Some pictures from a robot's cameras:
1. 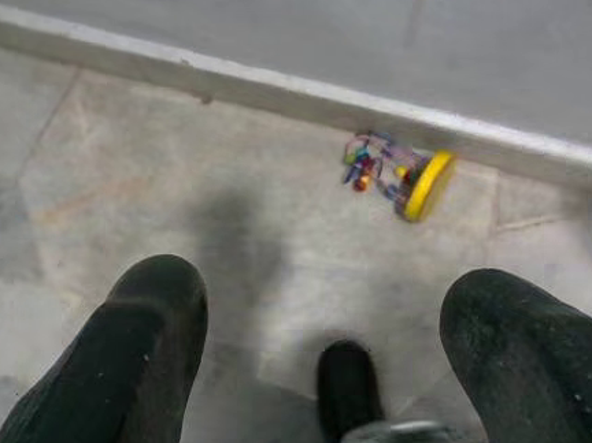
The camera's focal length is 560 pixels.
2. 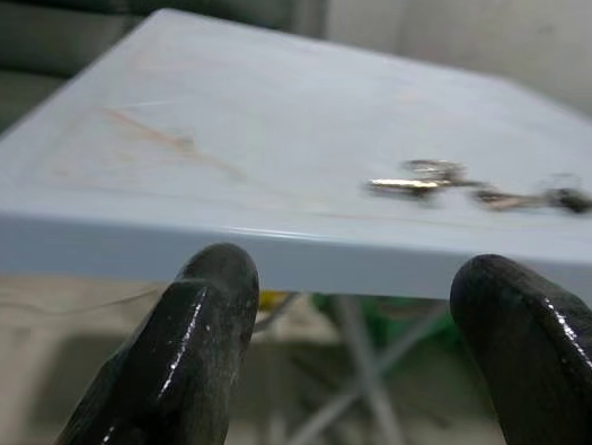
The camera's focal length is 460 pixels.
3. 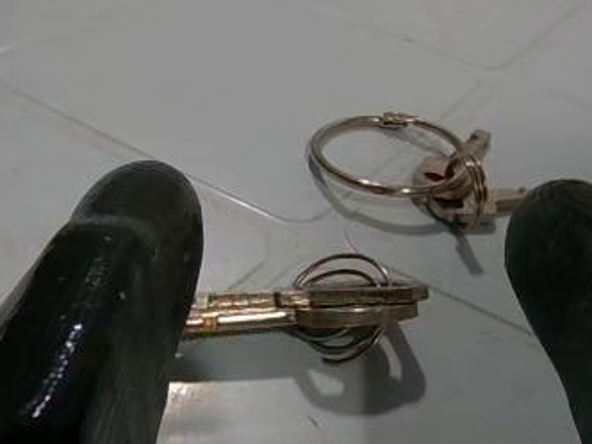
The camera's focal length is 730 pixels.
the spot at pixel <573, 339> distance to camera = 8.7 cm
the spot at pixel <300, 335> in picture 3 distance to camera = 14.4 cm
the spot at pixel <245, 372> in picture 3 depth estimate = 13.7 cm
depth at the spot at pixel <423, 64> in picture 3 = 23.4 cm
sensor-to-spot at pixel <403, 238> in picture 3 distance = 16.9 cm
